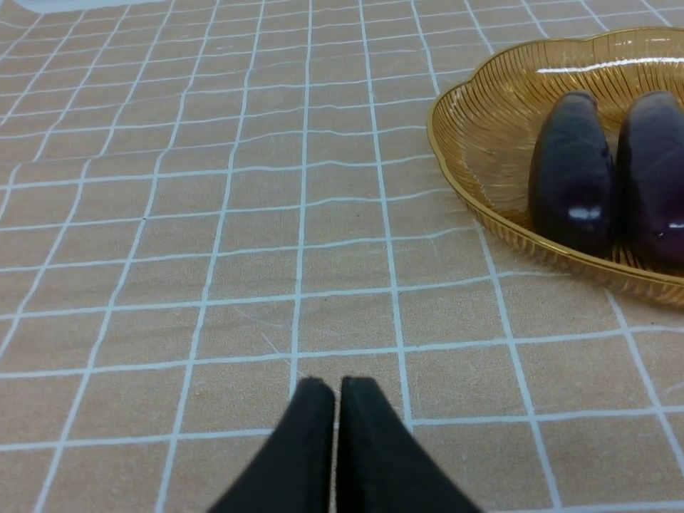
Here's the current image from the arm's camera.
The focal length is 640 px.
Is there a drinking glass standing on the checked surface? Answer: No, there is no drinking glass on it.
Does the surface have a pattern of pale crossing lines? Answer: Yes, a pale grid
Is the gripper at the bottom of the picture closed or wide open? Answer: Closed, or nearly so
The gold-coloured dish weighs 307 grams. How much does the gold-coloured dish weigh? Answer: 307 grams
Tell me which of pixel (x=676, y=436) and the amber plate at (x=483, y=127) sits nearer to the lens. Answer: pixel (x=676, y=436)
